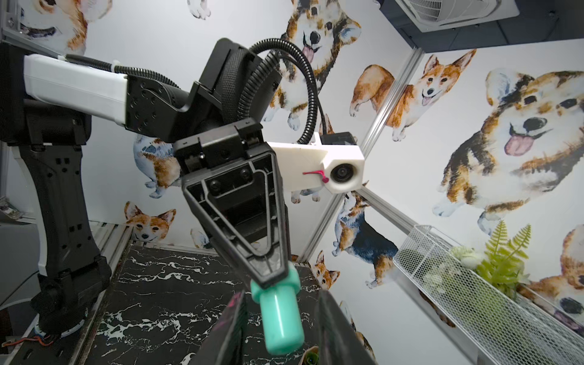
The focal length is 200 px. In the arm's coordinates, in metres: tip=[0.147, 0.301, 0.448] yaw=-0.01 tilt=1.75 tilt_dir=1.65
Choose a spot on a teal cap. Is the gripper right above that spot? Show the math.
Teal cap: at (276, 298)
Where the gripper would land: (282, 306)
Gap right in the image ≈ -0.003 m
Gap up in the image ≈ 0.002 m
Image right, in the arm's axes = (cos(yaw), sin(yaw)) = (cos(-0.01), sin(-0.01)) = (1.000, -0.010)
Image up, in the arm's axes = (-sin(yaw), cos(yaw)) = (0.010, 1.000)
Move = gap right · image right + gap up · image up = -0.003 · (1.000, -0.010) + 0.002 · (0.010, 1.000) = (-0.003, 0.002) m
New position = tip + move = (0.147, 0.301) + (-0.003, 0.002) = (0.144, 0.303) m
Length of the move = √((-0.003)² + 0.002²) = 0.004 m
Lined up (within 0.02 m)? 0.004 < 0.02, so yes
